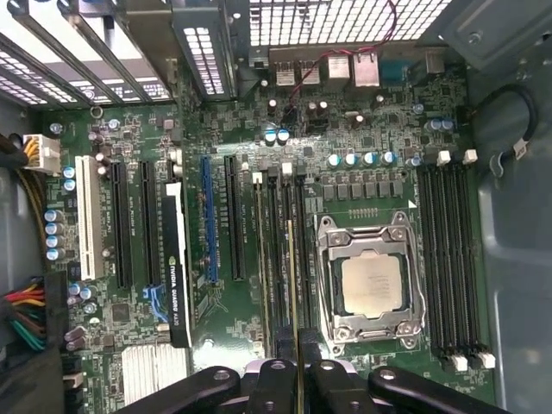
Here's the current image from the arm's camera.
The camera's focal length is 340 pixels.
1. How do the black expansion card seen at (177, 260) and the black slot rails seen at (274, 260) compare, which is closer to the camera? Reply in plain English.
Of the black expansion card seen at (177, 260) and the black slot rails seen at (274, 260), the one in front from the camera's view is the black expansion card.
2. What's the 3D distance the spot at (269, 146) to the black slot rails seen at (274, 260)? Measure in inches. Reply in plain English.
Taking depth into account, the spot at (269, 146) and the black slot rails seen at (274, 260) are 3.3 inches apart.
3. How far is the spot at (511, 60) from where the picture was taken? Measure in inches. Reply in plain English.
The scene depth at the spot at (511, 60) is 7.9 inches.
4. Which is closest to the camera between the spot at (191, 122) and the spot at (439, 100)? Reply in plain English.
Measured from the camera, the closer of the spot at (191, 122) and the spot at (439, 100) is the spot at (191, 122).
5. For this image, determine the depth of the square metal CPU socket seen at (371, 285). Measure in inches. Reply in plain English.
The camera is separated from the square metal CPU socket seen at (371, 285) by 9.7 inches.
6. Work out how far the spot at (423, 173) is from the camera's viewpoint. Measure in inches. Reply in plain English.
The scene depth at the spot at (423, 173) is 10.1 inches.
